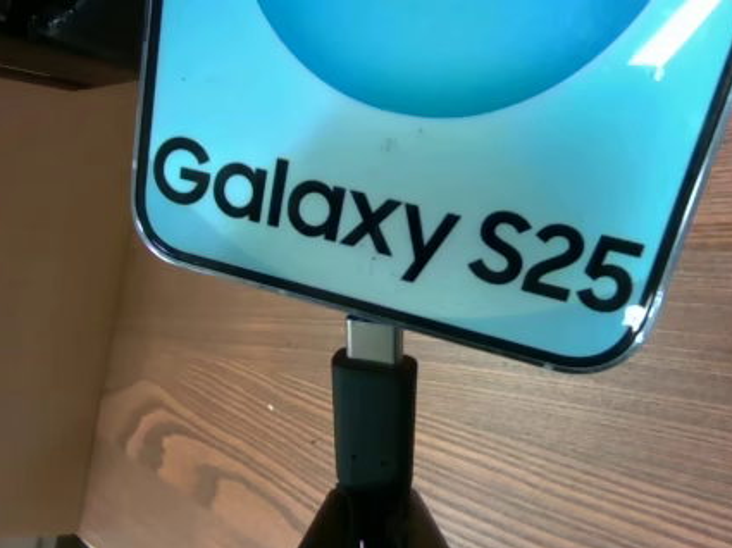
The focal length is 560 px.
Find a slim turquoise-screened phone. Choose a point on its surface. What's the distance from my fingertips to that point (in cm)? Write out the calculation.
Where the fingertips would meet: pixel (374, 513), depth ≈ 9.5 cm
Slim turquoise-screened phone: pixel (424, 161), depth ≈ 7.8 cm
Ahead = object depth - fingertip depth = 7.8 - 9.5 = -1.7 cm
Right of the fingertips ≈ 0.7 cm
Down from the fingertips ≈ -5.5 cm
Straight-line distance = √(ahead² + right² + down²) = √((-1.7)² + 0.7² + (-5.5)²) = 5.8 cm
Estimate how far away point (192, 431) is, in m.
0.601
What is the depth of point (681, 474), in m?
0.274
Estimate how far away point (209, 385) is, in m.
0.592
